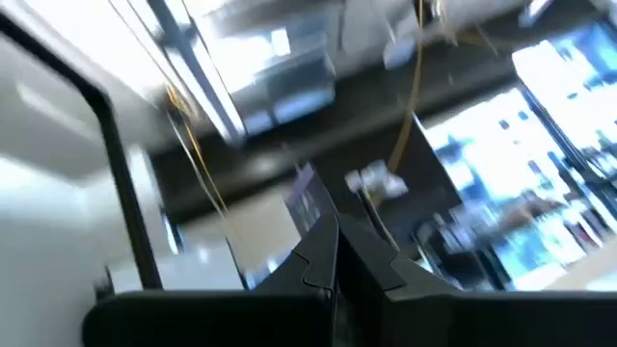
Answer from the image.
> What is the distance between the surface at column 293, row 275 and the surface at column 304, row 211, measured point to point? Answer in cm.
Roughly 149.9 cm.
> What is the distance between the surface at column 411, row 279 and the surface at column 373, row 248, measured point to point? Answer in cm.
Roughly 1.6 cm.
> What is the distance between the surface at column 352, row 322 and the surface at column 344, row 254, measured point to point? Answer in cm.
Roughly 1.7 cm.
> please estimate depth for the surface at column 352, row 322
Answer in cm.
Around 8.1 cm.
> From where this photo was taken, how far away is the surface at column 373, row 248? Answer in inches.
About 3.0 in.
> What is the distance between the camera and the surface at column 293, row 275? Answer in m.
Roughly 0.063 m.
